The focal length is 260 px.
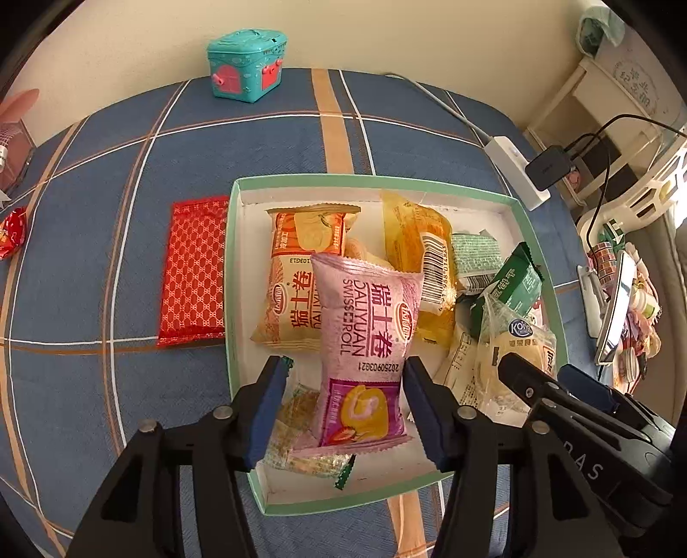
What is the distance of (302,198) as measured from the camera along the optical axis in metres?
0.21

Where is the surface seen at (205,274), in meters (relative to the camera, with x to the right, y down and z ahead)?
(-0.096, -0.015, 0.168)

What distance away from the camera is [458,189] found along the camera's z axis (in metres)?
0.22

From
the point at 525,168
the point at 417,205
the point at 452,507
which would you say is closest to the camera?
the point at 452,507

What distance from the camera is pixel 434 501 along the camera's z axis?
155mm

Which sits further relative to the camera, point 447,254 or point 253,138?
point 253,138

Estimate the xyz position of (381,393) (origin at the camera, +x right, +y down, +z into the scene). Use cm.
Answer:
(1.7, 4.4, 11.0)

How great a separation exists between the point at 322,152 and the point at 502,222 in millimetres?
214

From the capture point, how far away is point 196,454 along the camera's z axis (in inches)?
2.13

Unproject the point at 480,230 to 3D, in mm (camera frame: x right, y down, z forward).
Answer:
(144, -67, 243)

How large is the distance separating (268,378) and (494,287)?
0.17 m

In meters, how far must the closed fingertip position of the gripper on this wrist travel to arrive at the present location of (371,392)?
0.03

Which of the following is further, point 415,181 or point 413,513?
point 415,181

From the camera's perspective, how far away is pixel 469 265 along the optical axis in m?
0.19

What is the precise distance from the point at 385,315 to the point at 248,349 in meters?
0.10

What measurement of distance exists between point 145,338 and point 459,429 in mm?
201

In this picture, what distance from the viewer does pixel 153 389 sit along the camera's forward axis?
5.68 inches

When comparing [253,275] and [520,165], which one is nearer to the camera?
[253,275]

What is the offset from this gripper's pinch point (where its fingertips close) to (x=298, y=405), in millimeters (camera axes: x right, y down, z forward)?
(-24, 26, 4)

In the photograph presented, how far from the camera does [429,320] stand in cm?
16.2

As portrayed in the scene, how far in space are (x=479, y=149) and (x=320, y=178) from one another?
26.9cm

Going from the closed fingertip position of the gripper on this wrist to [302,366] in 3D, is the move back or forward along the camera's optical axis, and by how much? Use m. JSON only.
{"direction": "forward", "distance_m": 0.040}

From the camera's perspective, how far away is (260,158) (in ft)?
0.70

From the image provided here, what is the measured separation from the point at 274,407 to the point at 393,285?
73 millimetres

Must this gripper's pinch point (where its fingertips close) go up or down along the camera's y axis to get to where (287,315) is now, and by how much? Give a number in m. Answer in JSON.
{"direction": "up", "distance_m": 0.023}

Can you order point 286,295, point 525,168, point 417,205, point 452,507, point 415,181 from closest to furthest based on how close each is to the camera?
point 452,507 < point 286,295 < point 417,205 < point 415,181 < point 525,168

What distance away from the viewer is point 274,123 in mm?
231
